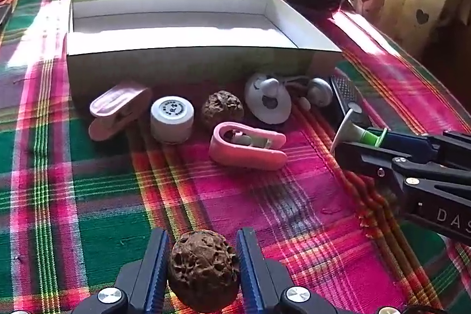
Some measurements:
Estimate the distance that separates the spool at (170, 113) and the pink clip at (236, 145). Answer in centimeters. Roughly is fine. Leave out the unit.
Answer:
4
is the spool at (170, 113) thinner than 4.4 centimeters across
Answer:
yes
